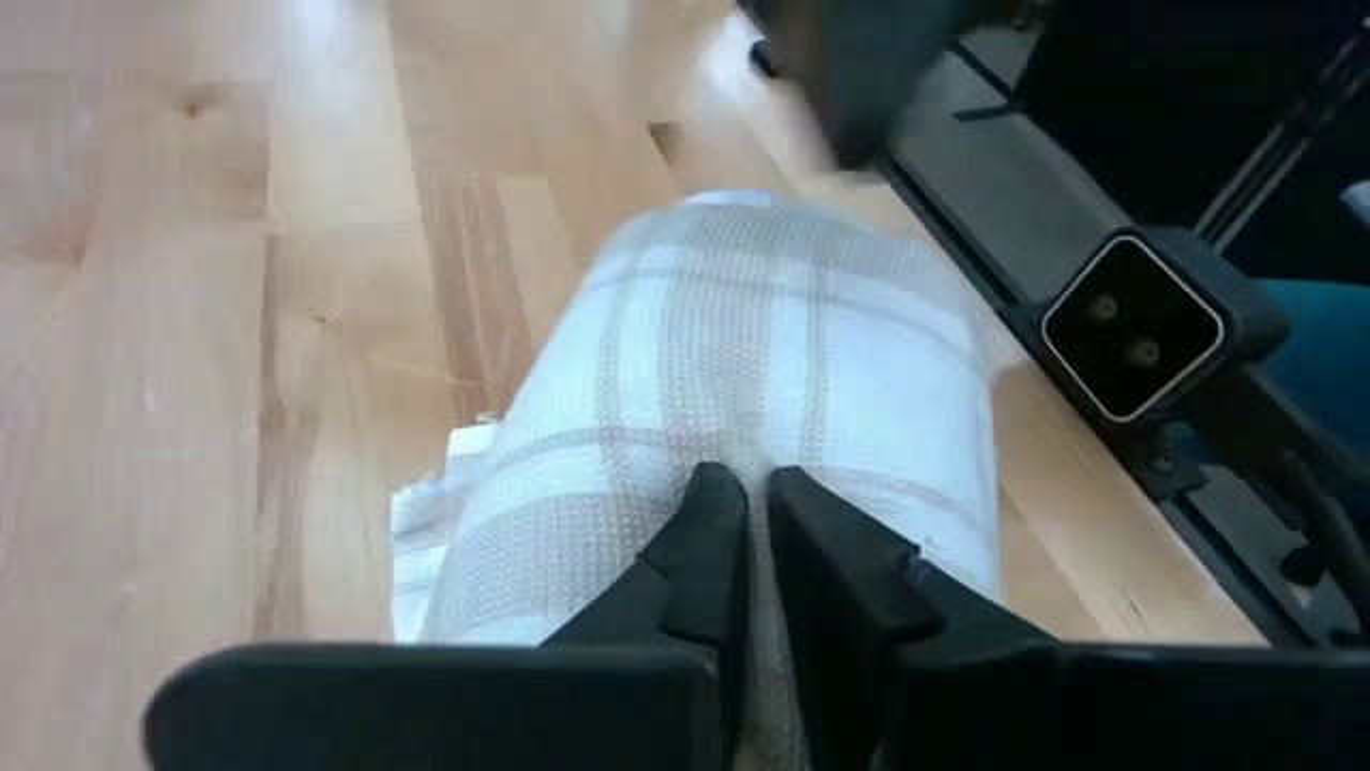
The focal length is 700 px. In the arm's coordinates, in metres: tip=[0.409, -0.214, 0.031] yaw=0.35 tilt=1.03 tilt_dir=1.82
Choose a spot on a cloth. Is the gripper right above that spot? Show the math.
Cloth: at (763, 345)
Spot straight below the gripper: (712, 605)
Gap right in the image ≈ 0.000 m
Gap up in the image ≈ 0.027 m
Image right, in the arm's axes = (cos(yaw), sin(yaw)) = (cos(0.35), sin(0.35)) = (0.939, 0.343)
Image up, in the arm's axes = (-sin(yaw), cos(yaw)) = (-0.343, 0.939)
Move = gap right * image right + gap up * image up = 0.000 * (0.939, 0.343) + 0.027 * (-0.343, 0.939) = (-0.009, 0.025) m
Goal = tip + move = (0.409, -0.214) + (-0.009, 0.025) = (0.400, -0.189) m
Distance to move = sqrt((-0.009)^2 + 0.025^2) = 0.027 m
Lined up (within 0.02 m)? 0.027 >= 0.02, so no
